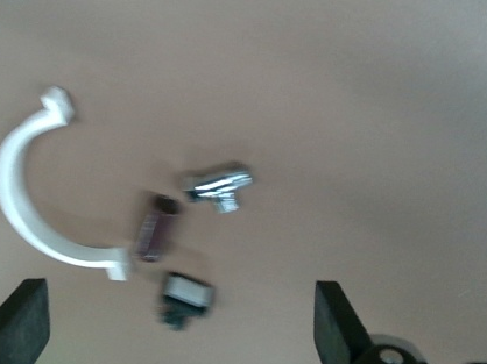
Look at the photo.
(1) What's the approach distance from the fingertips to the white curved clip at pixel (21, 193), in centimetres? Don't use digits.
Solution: Twenty-nine centimetres
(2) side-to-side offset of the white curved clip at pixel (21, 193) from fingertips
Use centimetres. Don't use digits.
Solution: Eighteen centimetres left
